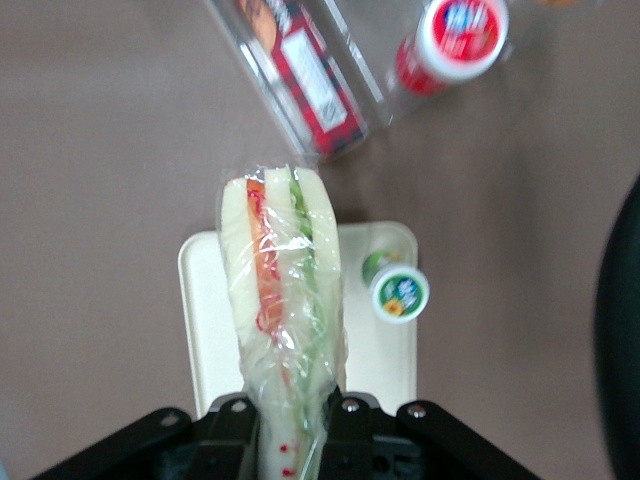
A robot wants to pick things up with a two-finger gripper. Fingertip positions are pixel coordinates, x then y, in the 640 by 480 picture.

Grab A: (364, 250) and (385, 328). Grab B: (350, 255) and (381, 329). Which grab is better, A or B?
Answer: A

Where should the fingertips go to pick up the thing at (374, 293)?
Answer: [[362, 306], [424, 264]]

